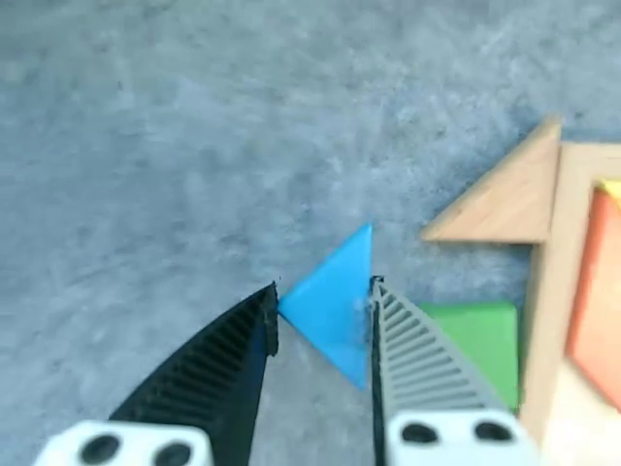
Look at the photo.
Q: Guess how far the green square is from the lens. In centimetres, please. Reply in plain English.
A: The green square is at a depth of 13.0 centimetres.
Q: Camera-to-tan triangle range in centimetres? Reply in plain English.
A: Seen from the camera, the tan triangle lies at a depth of 11.8 centimetres.
